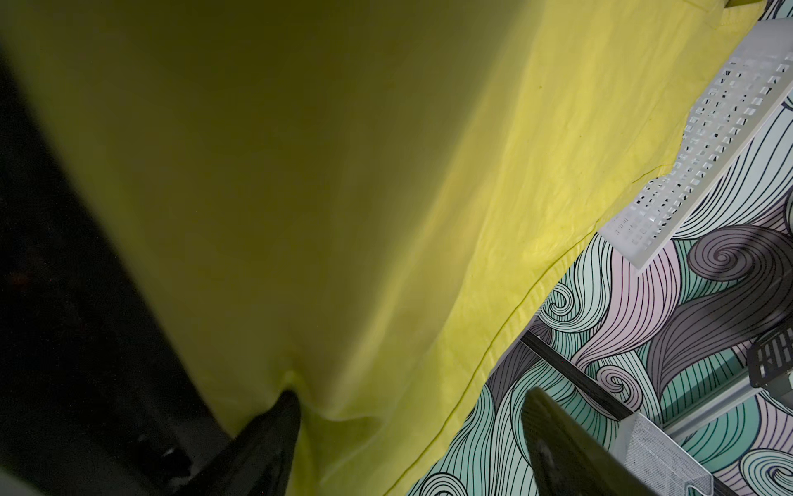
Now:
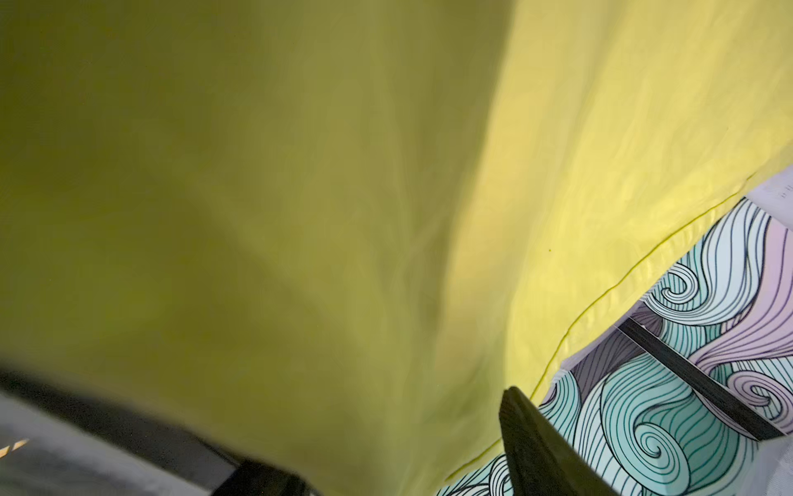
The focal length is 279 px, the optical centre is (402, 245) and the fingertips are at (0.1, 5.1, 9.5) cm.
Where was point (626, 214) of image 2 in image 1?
[522, 247]
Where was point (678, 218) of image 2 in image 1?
[556, 250]
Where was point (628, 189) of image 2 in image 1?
[523, 229]
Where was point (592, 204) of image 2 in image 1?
[499, 240]
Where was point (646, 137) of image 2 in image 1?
[532, 193]
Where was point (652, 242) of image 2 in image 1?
[541, 268]
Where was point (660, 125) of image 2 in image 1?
[539, 184]
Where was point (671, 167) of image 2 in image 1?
[548, 212]
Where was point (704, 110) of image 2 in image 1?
[566, 176]
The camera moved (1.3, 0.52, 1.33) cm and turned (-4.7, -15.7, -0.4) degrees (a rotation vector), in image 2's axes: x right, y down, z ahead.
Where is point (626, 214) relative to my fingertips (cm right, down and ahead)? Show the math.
Match in image 1: (522, 247)
Lens distortion: small, but non-square pixels can throw off triangulation
Depth ≈ 12.1 cm
Right of the camera = (x - centre x) * depth / focal length = (626 - 402) * 12.1 / 279 = 9.7 cm
Down from the camera = (y - centre y) * depth / focal length = (214 - 245) * 12.1 / 279 = -1.3 cm
Offset = (right, down, depth) - fingertips = (9.7, -1.3, 12.1) - (0.1, 5.1, 9.5) = (9.6, -6.4, 2.6) cm
Would closing now pinch that exact spot? no
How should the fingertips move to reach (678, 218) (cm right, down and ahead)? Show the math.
Match in image 1: (556, 250)
Lens distortion: small, but non-square pixels can throw off triangulation
Depth ≈ 15.2 cm
Right of the camera = (x - centre x) * depth / focal length = (678 - 402) * 15.2 / 279 = 15.0 cm
Down from the camera = (y - centre y) * depth / focal length = (218 - 245) * 15.2 / 279 = -1.5 cm
Offset = (right, down, depth) - fingertips = (15.0, -1.5, 15.2) - (0.1, 5.1, 9.5) = (14.9, -6.6, 5.7) cm
Would closing now pinch that exact spot? no
